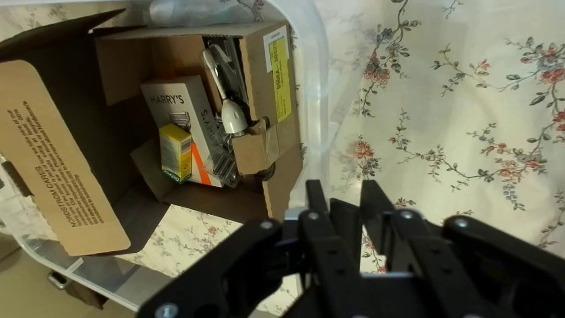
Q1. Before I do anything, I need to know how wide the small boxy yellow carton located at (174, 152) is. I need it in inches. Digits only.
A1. 2.1

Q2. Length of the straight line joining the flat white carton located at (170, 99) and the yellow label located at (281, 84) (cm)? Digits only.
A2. 20.1

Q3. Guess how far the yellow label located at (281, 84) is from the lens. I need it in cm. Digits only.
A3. 42.7

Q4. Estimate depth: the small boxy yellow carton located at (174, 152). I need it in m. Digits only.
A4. 0.541

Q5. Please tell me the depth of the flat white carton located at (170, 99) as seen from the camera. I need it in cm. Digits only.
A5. 51.9

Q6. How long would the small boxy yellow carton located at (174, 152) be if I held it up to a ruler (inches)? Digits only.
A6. 4.2

